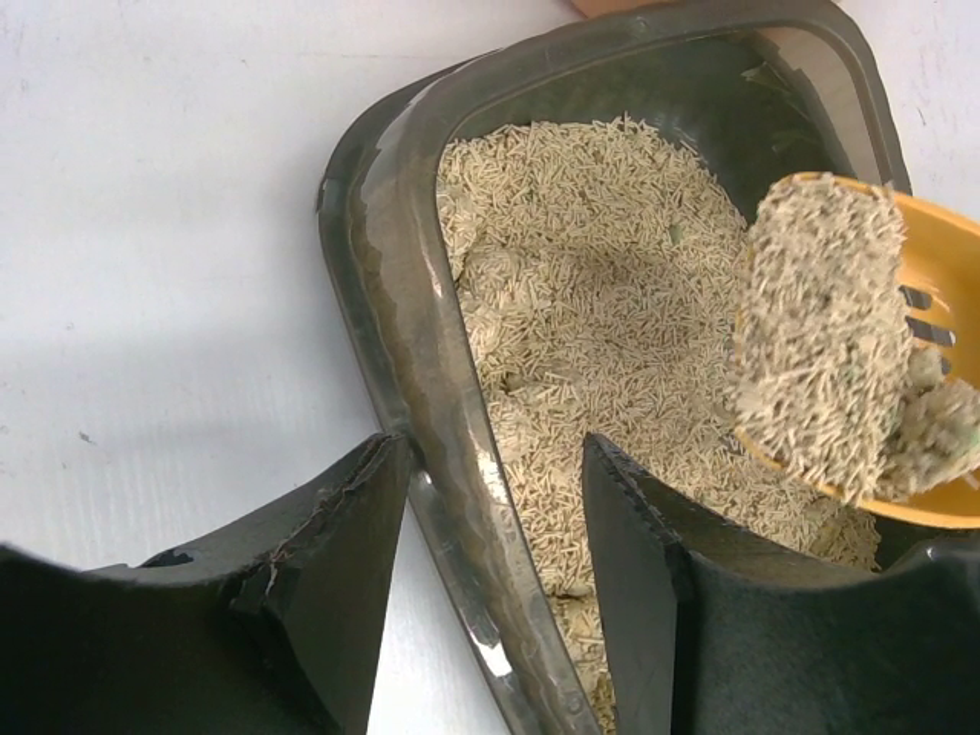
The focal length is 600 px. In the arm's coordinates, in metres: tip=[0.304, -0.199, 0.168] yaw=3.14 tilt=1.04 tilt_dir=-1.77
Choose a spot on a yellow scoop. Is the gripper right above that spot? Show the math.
Yellow scoop: at (940, 251)
Going straight down, the gripper lands at: (431, 447)
Error right in the picture ≈ 0.155 m
Error up in the picture ≈ 0.065 m
Picture right, in the arm's axes = (cos(yaw), sin(yaw)) = (cos(3.14), sin(3.14)) = (-1.000, 0.002)
Picture up, in the arm's axes = (-sin(yaw), cos(yaw)) = (-0.002, -1.000)
Move = error right × picture right + error up × picture up = 0.155 × (-1.000, 0.002) + 0.065 × (-0.002, -1.000) = (-0.155, -0.065) m
New position = tip + move = (0.304, -0.199) + (-0.155, -0.065) = (0.149, -0.264) m
Distance to move = √((-0.155)² + (-0.065)²) = 0.168 m
Lined up (within 0.02 m)? 0.168 ≥ 0.02, so no
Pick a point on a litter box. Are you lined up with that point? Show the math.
Litter box: at (767, 84)
Going straight down, the gripper lands at: (431, 447)
Error right in the picture ≈ 0.172 m
Error up in the picture ≈ 0.182 m
Picture right, in the arm's axes = (cos(yaw), sin(yaw)) = (cos(3.14), sin(3.14)) = (-1.000, 0.002)
Picture up, in the arm's axes = (-sin(yaw), cos(yaw)) = (-0.002, -1.000)
Move = error right × picture right + error up × picture up = 0.172 × (-1.000, 0.002) + 0.182 × (-0.002, -1.000) = (-0.172, -0.182) m
New position = tip + move = (0.304, -0.199) + (-0.172, -0.182) = (0.132, -0.381) m
Distance to move = √((-0.172)² + (-0.182)²) = 0.250 m
Lined up (within 0.02 m)? 0.250 ≥ 0.02, so no
